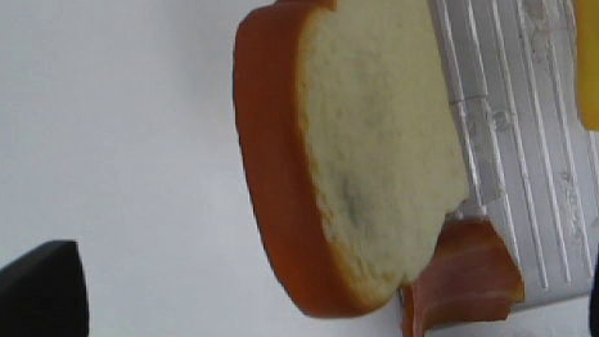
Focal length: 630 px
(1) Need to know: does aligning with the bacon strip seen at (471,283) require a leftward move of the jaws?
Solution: no
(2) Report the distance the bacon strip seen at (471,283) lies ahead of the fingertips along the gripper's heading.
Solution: 5.7 in
